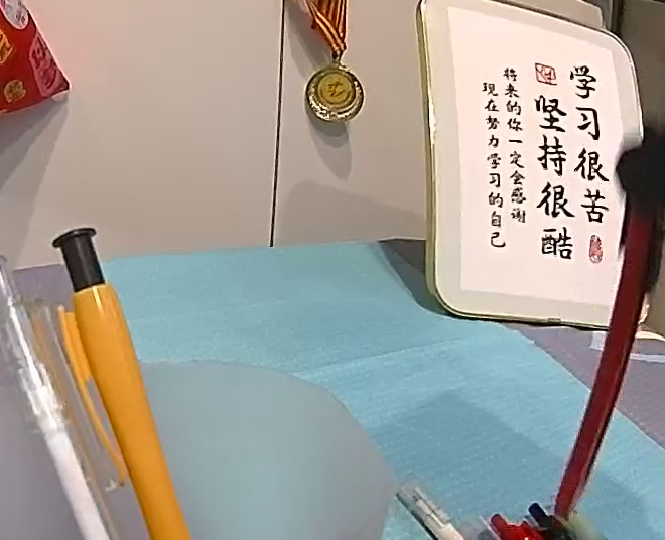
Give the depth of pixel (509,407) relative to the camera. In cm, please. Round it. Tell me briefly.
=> Around 32 centimeters.
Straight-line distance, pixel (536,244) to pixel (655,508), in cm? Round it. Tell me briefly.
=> ~21 centimeters
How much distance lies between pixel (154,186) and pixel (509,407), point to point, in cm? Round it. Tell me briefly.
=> Roughly 45 centimeters in a straight line.
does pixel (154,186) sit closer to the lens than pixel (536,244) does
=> no
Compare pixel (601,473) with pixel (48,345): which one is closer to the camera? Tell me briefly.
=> Pixel (48,345), I think.
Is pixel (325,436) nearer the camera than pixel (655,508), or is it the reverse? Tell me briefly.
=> Should be pixel (325,436).
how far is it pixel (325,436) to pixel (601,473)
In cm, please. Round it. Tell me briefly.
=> The distance is about 21 centimeters.
